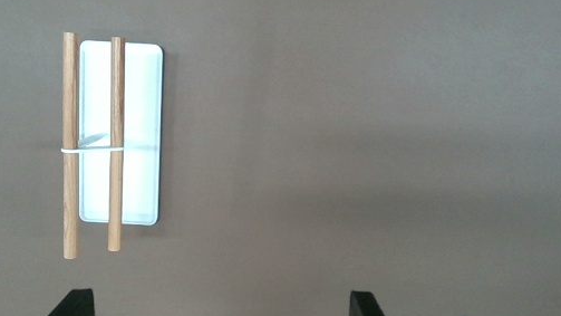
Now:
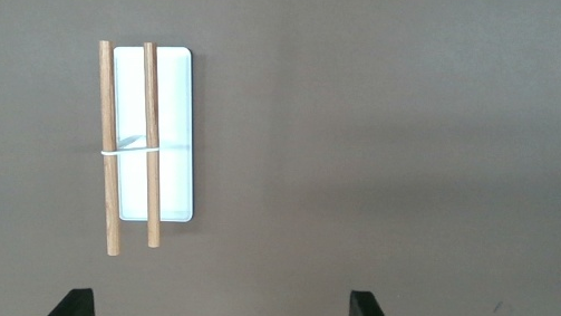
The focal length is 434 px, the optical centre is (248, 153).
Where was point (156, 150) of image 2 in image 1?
[120, 149]
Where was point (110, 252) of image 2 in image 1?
[67, 256]
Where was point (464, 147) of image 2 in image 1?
[435, 160]
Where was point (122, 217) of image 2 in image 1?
[82, 218]
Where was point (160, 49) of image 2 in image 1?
[129, 45]
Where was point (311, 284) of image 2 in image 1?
[277, 293]
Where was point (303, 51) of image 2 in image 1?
[278, 55]
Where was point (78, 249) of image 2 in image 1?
[34, 251]
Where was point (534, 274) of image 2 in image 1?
[498, 288]
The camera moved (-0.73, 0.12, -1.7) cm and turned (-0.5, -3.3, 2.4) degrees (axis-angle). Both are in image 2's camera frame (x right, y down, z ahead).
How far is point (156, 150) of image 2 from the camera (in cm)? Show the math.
Match in image 1: (120, 149)
Lens distortion: small
With the camera's turn undone = (120, 149) rotated by (0.5, 3.3, -2.4) degrees = (147, 150)
Parallax in x = 147 - 156 = -9 px, too small to triangulate
Depth by eye ≈ 50.6 cm
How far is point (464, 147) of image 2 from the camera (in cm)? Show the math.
Match in image 1: (435, 160)
Lens distortion: small
With the camera's turn undone = (435, 160) rotated by (0.5, 3.3, -2.4) degrees = (465, 148)
Parallax in x = 465 - 464 = 1 px, too small to triangulate
Depth by eye ≈ 59.5 cm
